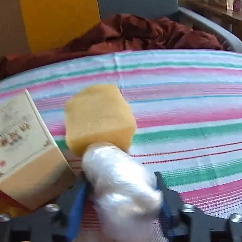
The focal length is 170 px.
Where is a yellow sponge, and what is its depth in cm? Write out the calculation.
Location: (100, 122)
Endpoints: (64, 123), (133, 115)
Size in the image = sqrt((133 - 64)^2 + (123 - 115)^2) = 69 px
Physical size: about 5.5 cm
Depth = focal length * physical size / size in the image = 170 * 5.5 / 69 = 13.6 cm
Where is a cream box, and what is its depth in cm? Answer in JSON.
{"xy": [21, 148], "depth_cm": 10.0}
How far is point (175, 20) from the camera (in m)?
0.634
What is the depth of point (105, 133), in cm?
12.3
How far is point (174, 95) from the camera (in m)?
0.191
